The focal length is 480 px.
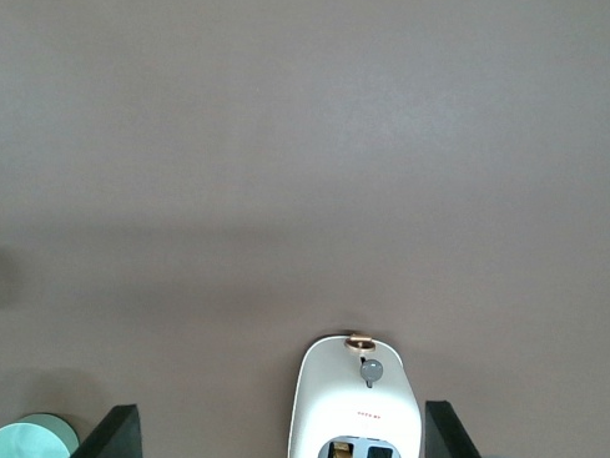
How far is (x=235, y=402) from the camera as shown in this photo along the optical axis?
665 mm

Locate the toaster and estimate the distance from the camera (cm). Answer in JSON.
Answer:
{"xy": [358, 427], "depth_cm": 49.4}

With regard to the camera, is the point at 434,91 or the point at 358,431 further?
the point at 434,91

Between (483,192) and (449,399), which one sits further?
(449,399)

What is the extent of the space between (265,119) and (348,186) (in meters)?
0.134

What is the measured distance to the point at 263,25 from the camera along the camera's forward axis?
1.929 ft

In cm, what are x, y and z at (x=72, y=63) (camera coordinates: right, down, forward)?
(-28.7, -20.5, 60.1)

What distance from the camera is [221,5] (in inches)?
23.07

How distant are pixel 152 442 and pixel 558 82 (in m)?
0.719

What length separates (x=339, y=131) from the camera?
60.5 cm

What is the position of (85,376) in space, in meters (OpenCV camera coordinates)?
(-0.303, 0.203, 0.665)

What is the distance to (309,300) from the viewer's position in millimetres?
639

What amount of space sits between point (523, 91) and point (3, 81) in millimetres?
647

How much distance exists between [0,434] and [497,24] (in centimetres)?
82.8

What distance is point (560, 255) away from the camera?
0.619 metres

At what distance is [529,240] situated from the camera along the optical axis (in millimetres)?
617

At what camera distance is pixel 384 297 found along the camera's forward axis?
25.01 inches

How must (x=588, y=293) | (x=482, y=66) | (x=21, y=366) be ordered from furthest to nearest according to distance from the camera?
(x=21, y=366) → (x=588, y=293) → (x=482, y=66)
